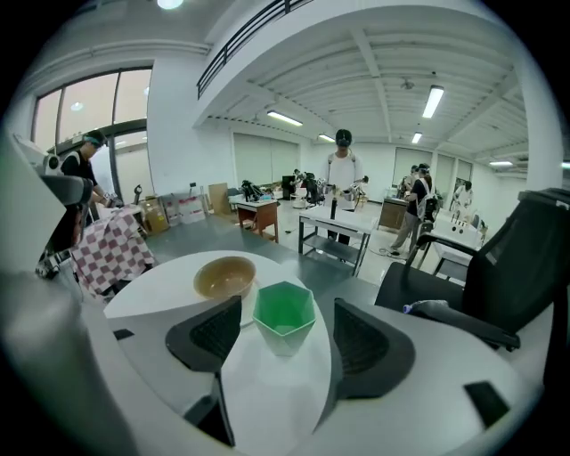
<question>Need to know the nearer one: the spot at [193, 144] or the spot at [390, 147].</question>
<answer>the spot at [193, 144]</answer>
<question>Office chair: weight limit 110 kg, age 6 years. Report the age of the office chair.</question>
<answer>The office chair is 6 years old.</answer>
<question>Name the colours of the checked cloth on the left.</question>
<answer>The checked cloth is reddish-brown and white.</answer>
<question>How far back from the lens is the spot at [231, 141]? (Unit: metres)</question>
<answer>~3.39 meters</answer>
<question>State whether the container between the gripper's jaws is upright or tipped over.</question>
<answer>Upright</answer>
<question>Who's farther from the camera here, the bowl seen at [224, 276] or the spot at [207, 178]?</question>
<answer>the spot at [207, 178]</answer>
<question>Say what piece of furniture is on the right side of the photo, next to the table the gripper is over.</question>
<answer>A black office chair is next to the table.</answer>
